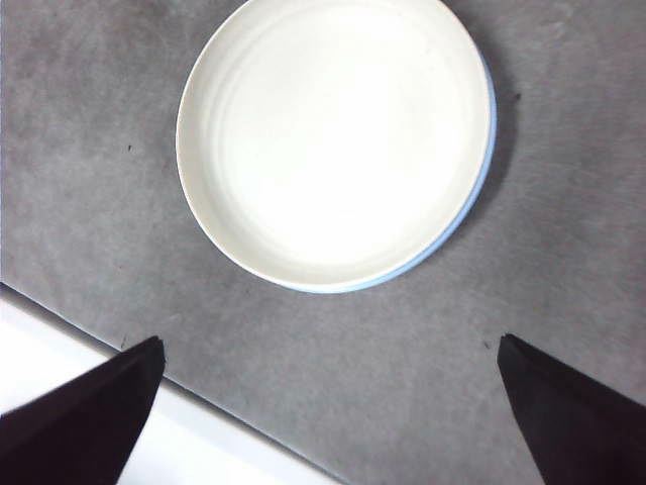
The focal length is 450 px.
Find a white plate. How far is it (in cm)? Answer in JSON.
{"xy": [337, 118], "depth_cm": 30.9}
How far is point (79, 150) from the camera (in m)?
0.40
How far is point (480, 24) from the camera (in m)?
0.29
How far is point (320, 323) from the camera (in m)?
0.30
